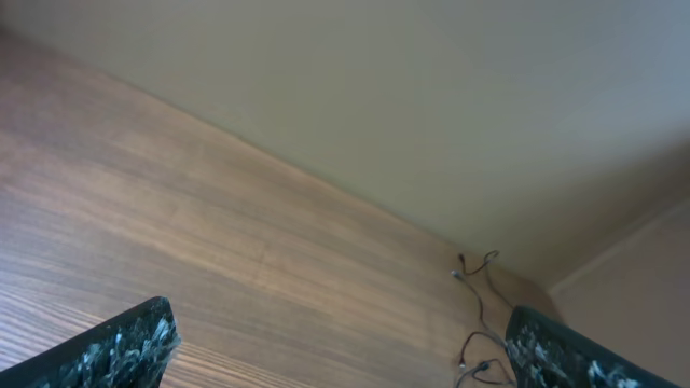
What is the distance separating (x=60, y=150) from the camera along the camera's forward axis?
1.793 feet

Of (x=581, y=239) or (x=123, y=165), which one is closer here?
(x=123, y=165)

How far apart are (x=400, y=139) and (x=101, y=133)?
60.4 centimetres

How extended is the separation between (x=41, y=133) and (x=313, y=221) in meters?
0.486

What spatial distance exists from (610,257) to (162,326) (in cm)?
125.5

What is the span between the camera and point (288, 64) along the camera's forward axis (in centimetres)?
73.1

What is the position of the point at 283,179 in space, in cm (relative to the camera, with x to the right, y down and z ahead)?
(-14.3, -3.5, 80.3)

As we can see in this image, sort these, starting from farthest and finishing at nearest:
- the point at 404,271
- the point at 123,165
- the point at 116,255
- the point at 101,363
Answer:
the point at 404,271
the point at 123,165
the point at 116,255
the point at 101,363

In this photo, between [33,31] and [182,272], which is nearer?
[182,272]

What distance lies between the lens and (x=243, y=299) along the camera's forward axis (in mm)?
530

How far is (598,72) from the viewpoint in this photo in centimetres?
73.3

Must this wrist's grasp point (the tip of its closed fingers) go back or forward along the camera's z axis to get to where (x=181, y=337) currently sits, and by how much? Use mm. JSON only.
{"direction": "forward", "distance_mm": 348}

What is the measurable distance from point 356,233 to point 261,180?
0.243m

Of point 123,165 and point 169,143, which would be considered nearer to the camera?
point 123,165

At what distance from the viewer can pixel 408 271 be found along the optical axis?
0.805 metres

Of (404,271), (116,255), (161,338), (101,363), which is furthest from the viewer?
(404,271)

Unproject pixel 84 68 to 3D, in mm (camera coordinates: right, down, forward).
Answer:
(-538, -261, 712)

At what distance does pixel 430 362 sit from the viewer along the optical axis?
0.639 metres

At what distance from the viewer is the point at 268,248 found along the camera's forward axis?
631 mm

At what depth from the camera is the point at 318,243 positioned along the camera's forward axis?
71.2cm

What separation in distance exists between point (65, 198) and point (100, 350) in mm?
552

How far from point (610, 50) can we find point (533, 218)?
448 millimetres

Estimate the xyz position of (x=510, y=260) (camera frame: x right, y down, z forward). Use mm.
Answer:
(508, 202, 1070)

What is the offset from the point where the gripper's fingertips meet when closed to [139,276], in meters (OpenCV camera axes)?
(-0.278, 0.077, 0.375)

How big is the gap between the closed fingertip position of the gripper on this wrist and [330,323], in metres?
0.521

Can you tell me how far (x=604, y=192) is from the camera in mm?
917

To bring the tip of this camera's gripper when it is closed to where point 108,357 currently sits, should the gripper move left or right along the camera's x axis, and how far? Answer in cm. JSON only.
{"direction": "left", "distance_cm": 4.6}
